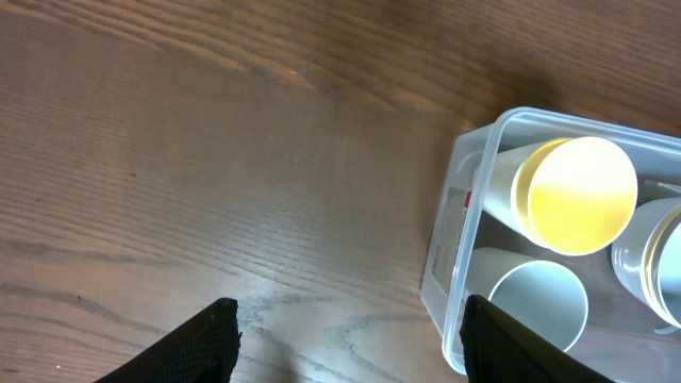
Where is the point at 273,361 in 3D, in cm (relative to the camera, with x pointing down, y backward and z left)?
(16.1, -32.8, 6.7)

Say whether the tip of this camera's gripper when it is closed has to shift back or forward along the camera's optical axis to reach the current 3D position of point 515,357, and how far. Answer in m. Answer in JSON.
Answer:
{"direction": "back", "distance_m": 0.029}

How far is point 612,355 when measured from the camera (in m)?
0.354

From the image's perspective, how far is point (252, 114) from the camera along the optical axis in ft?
1.005

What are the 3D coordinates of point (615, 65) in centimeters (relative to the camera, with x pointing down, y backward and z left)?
(-12.1, -32.6, -25.9)

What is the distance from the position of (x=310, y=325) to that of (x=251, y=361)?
6.5 centimetres

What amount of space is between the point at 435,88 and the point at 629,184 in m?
0.165

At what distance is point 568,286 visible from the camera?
0.822 ft

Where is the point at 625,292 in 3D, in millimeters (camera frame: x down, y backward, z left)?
(102, -348, -287)

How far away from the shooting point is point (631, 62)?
12.88 inches

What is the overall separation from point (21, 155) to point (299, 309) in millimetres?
277

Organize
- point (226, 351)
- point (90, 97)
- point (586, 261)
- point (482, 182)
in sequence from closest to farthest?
point (226, 351) < point (482, 182) < point (90, 97) < point (586, 261)

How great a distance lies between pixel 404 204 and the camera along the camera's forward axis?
0.324 metres

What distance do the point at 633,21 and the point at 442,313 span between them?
1.080 feet

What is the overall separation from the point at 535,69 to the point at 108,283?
44.0 cm

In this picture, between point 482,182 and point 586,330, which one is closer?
point 482,182

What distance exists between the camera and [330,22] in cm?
30.4

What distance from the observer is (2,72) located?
28.8 centimetres

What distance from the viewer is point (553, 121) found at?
226 millimetres

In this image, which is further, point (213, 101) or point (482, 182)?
point (213, 101)

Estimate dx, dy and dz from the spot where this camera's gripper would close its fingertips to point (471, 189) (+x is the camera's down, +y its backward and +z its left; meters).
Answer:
(-0.035, -0.144, -0.090)

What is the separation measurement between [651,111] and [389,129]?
259 millimetres

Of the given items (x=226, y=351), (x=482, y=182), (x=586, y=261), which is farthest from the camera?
(x=586, y=261)

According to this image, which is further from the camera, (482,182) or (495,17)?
(495,17)

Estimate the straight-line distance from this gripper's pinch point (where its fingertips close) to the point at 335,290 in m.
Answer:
0.239

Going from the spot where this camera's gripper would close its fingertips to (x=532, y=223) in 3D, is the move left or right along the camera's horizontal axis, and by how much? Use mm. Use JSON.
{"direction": "right", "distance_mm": 122}

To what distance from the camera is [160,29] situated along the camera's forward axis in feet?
0.964
